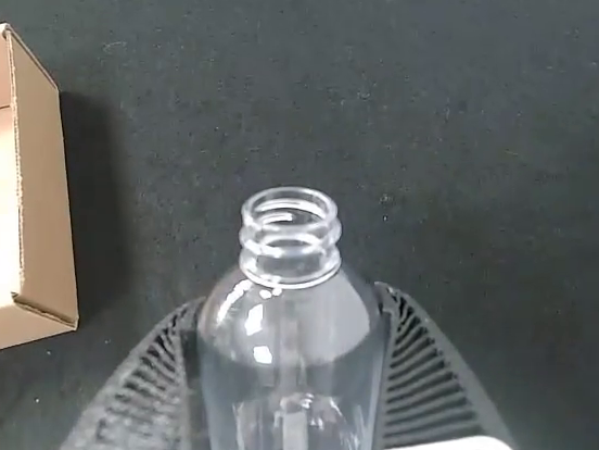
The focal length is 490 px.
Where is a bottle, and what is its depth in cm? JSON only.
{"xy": [292, 340], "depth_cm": 10.7}
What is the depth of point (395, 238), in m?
0.24
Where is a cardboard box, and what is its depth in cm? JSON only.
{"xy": [24, 260], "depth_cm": 20.6}
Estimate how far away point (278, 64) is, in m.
0.29
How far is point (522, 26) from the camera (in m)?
0.28
